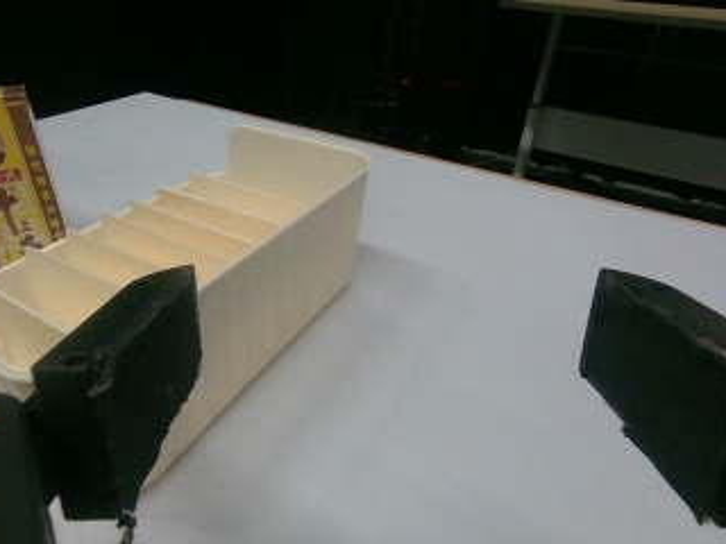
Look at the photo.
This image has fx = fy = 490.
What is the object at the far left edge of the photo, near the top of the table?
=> It is a yellow and brown package with printed writing on it.
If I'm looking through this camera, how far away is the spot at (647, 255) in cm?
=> 42.0
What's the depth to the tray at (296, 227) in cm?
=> 24.0
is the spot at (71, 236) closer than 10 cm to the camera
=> no
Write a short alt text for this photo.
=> A gripper's two dark fingers are open above a white table with a cream divided organizer and a printed package on it.
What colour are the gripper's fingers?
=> Black
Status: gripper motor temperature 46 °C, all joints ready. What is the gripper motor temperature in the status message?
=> The gripper motor temperature is 46 °C.
